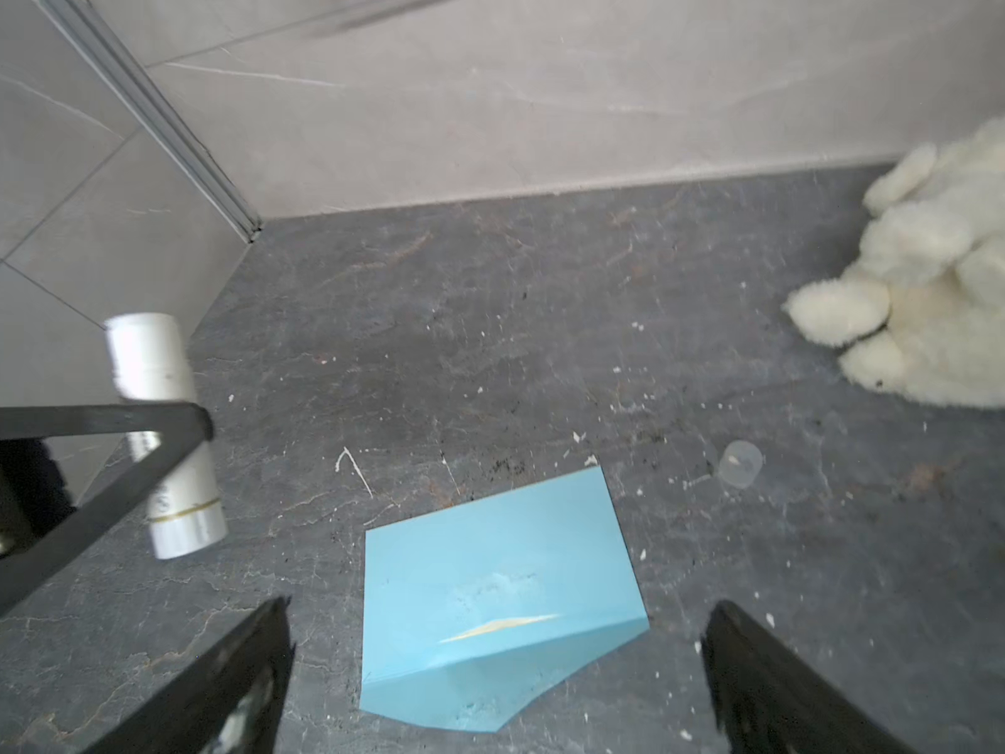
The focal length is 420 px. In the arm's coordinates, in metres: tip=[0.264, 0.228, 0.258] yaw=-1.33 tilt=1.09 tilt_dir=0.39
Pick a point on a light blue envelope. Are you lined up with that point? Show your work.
Light blue envelope: at (499, 582)
Spot straight below the gripper: (590, 667)
Error right in the image ≈ -0.066 m
Error up in the image ≈ 0.054 m
Image right, in the arm's axes = (cos(yaw), sin(yaw)) = (cos(-1.33), sin(-1.33)) = (0.238, -0.971)
Image up, in the arm's axes = (-sin(yaw), cos(yaw)) = (0.971, 0.238)
Move = error right * image right + error up * image up = -0.066 * (0.238, -0.971) + 0.054 * (0.971, 0.238) = (0.037, 0.077) m
Goal = tip + move = (0.264, 0.228) + (0.037, 0.077) = (0.301, 0.305) m
Length of the move = sqrt(0.037^2 + 0.077^2) = 0.085 m
Lined up (within 0.02 m)? 0.085 >= 0.02, so no
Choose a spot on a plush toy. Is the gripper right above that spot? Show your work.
Plush toy: at (985, 271)
Spot straight below the gripper: (590, 667)
Error right in the image ≈ 0.263 m
Error up in the image ≈ 0.178 m
Image right, in the arm's axes = (cos(yaw), sin(yaw)) = (cos(-1.33), sin(-1.33)) = (0.238, -0.971)
Image up, in the arm's axes = (-sin(yaw), cos(yaw)) = (0.971, 0.238)
Move = error right * image right + error up * image up = 0.263 * (0.238, -0.971) + 0.178 * (0.971, 0.238) = (0.235, -0.213) m
Goal = tip + move = (0.264, 0.228) + (0.235, -0.213) = (0.499, 0.015) m
Length of the move = sqrt(0.235^2 + (-0.213)^2) = 0.317 m
Lined up (within 0.02 m)? 0.317 >= 0.02, so no
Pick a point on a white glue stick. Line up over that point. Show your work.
White glue stick: at (151, 370)
Spot straight below the gripper: (590, 667)
Error right in the image ≈ -0.142 m
Error up in the image ≈ 0.087 m
Image right, in the arm's axes = (cos(yaw), sin(yaw)) = (cos(-1.33), sin(-1.33)) = (0.238, -0.971)
Image up, in the arm's axes = (-sin(yaw), cos(yaw)) = (0.971, 0.238)
Move = error right * image right + error up * image up = -0.142 * (0.238, -0.971) + 0.087 * (0.971, 0.238) = (0.051, 0.159) m
Goal = tip + move = (0.264, 0.228) + (0.051, 0.159) = (0.315, 0.387) m
Length of the move = sqrt(0.051^2 + 0.159^2) = 0.167 m
Lined up already (within 0.02 m)? 0.167 >= 0.02, so no
